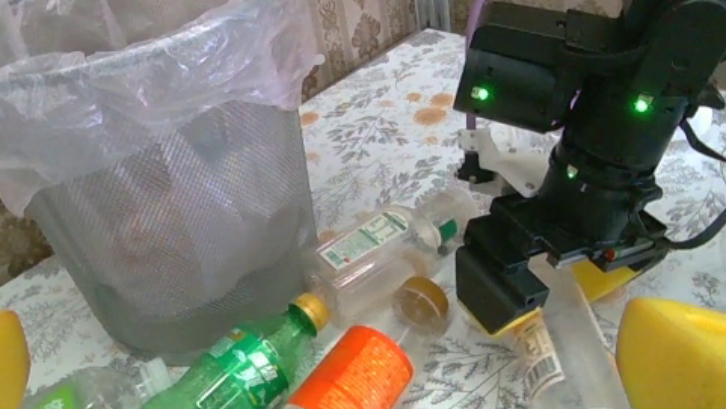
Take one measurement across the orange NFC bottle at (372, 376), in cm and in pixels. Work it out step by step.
Physical size: about 5.3 cm
Edges: (332, 349), (401, 396)
Size in the image = sqrt((401 - 332)^2 + (396 - 349)^2) = 83 px
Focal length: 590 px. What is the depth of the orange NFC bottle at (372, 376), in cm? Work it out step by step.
Distance from the camera = focal length * physical size / size in the image = 590 * 5.3 / 83 = 37.7 cm
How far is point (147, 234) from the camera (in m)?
0.398
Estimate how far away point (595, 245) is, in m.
0.355
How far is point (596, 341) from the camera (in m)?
0.369
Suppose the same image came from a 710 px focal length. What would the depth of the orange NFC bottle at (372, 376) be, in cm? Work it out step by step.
Distance from the camera = focal length * physical size / size in the image = 710 * 5.3 / 83 = 45.3 cm
